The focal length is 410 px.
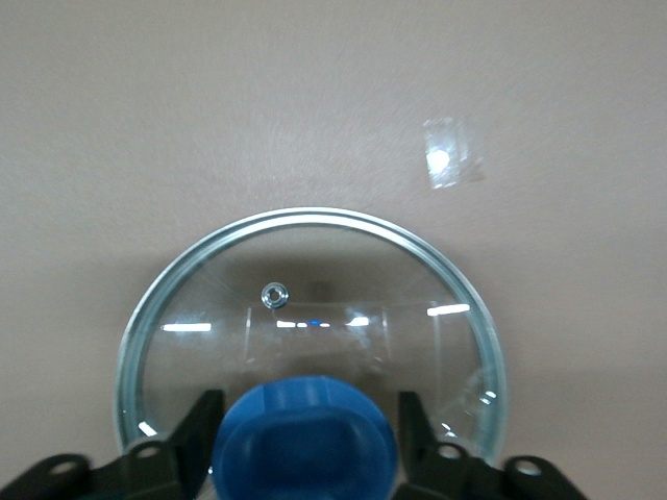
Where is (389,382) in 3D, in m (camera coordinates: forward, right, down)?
(0.181, 0.024, 0.058)

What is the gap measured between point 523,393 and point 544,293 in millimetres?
47

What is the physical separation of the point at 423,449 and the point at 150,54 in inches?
7.24

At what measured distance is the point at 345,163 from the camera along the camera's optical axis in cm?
17.6

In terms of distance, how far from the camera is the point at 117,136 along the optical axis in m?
0.172

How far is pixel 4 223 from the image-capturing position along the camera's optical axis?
0.173m

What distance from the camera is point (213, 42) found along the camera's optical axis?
0.561 feet

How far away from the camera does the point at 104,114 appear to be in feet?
0.562

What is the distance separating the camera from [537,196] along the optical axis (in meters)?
0.180

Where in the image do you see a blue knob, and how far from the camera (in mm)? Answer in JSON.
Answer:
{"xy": [305, 440], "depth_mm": 131}

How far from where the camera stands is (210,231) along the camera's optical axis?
176mm

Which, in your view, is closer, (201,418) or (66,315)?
(201,418)

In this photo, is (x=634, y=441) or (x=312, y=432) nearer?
(x=312, y=432)

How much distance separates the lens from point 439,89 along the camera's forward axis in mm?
175

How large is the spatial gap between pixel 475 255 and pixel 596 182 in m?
0.064

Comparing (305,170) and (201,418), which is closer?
(201,418)

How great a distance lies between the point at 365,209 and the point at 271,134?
0.052 metres

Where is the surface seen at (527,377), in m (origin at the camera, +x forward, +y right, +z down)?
(0.185, 0.088, 0.057)
